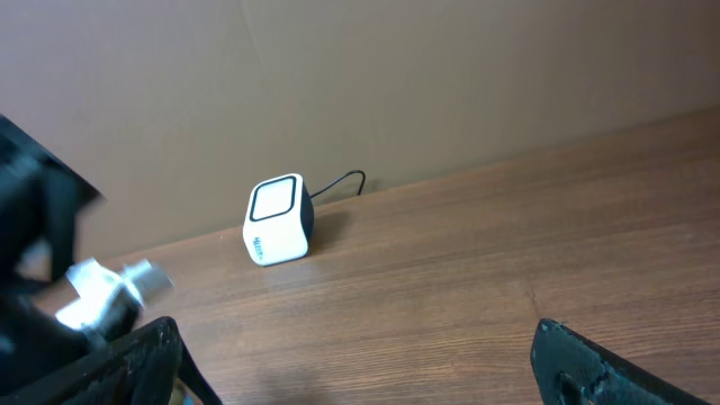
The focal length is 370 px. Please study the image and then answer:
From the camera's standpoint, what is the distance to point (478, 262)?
0.391 meters

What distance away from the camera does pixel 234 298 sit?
481 mm

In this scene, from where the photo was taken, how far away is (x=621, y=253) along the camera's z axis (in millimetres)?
339

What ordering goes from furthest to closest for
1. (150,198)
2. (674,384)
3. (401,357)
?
1. (150,198)
2. (401,357)
3. (674,384)

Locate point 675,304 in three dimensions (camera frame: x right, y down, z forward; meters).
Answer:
(0.245, 0.079, 0.277)

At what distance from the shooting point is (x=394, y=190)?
0.624 m

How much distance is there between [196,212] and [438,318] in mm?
551

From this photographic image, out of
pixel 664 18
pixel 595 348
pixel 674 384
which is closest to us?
pixel 595 348

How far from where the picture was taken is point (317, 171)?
2.145 feet

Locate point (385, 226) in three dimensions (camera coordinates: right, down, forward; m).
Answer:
(0.041, 0.036, 0.523)

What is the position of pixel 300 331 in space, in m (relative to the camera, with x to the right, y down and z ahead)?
(-0.059, 0.137, 0.384)

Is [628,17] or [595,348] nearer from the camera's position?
[595,348]

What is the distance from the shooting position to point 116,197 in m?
0.717

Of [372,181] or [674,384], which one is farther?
[372,181]

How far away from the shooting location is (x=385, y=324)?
0.354 metres

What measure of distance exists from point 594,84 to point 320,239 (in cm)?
47.4

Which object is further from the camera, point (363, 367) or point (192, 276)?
point (192, 276)

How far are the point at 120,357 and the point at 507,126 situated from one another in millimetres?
608

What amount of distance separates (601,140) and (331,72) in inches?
16.80

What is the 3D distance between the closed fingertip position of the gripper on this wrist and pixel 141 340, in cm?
5.0

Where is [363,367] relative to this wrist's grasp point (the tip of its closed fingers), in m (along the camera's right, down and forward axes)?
(0.007, 0.110, 0.222)

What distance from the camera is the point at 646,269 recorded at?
0.314m

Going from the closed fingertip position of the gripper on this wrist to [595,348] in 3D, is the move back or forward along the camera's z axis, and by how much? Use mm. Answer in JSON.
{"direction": "back", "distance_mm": 21}

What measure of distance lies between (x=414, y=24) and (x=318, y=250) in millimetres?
356

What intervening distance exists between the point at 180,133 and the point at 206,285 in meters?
0.281

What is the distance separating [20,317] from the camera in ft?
0.615

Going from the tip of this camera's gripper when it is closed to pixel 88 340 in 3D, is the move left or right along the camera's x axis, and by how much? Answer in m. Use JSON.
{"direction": "left", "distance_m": 0.156}
